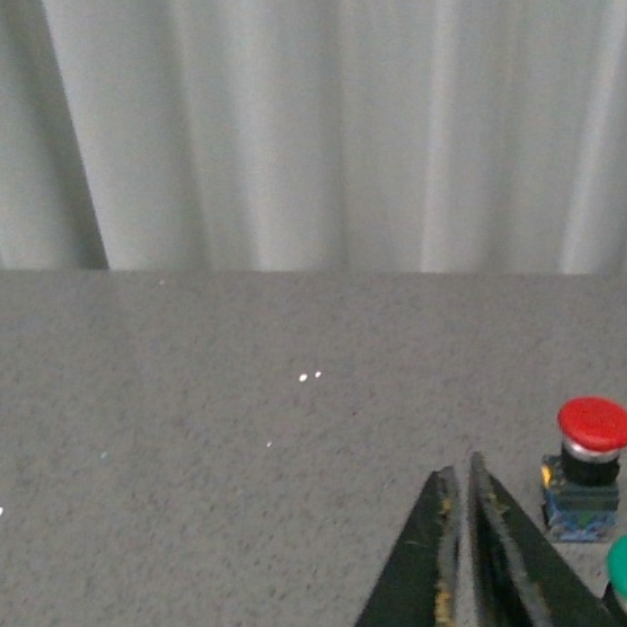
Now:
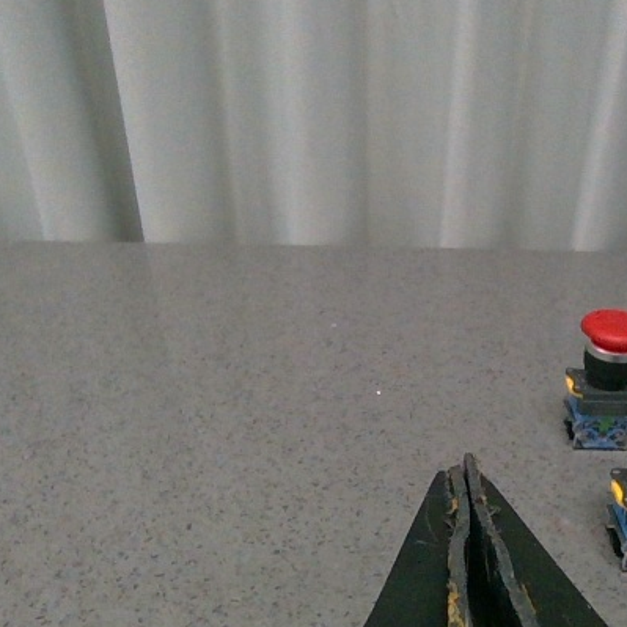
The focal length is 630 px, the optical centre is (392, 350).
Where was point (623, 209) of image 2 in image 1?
[614, 228]
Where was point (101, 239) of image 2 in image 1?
[64, 267]
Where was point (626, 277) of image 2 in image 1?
[616, 306]
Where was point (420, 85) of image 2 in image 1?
[395, 102]
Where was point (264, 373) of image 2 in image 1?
[227, 442]
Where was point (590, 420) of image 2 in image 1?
[567, 514]
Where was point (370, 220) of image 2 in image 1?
[347, 241]
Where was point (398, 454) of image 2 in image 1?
[362, 552]
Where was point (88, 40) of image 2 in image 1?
[36, 57]
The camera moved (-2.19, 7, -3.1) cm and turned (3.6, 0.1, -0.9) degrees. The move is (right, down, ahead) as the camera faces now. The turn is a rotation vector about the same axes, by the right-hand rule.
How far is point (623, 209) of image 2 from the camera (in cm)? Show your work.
Same point in image 1: (614, 228)
Lens distortion: small
Corrected for the turn = (614, 228) rotated by (-3.6, -0.1, 0.9) degrees = (612, 272)
Shift in y = 272 - 209 = 63 px
Pixels from centre = 272 - 350 = -78 px
Depth = (focal length * move down - pixels from centre * move ahead) / shift = (630 * 7 - (-78) * (-3.1)) / 63 = (4410 - 241.8) / 63 = 4168.2 / 63 = 66.2 cm
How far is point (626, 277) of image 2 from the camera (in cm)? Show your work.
Same point in image 1: (616, 306)
Lens distortion: small
Corrected for the turn = (616, 306) rotated by (-3.6, -0.1, 0.9) degrees = (615, 349)
Shift in y = 349 - 277 = 72 px
Pixels from centre = 349 - 350 = -1 px
Depth = (focal length * move down - pixels from centre * move ahead) / shift = (630 * 7 - (-1) * (-3.1)) / 72 = (4410 - 3.1) / 72 = 4406.9 / 72 = 61.2 cm
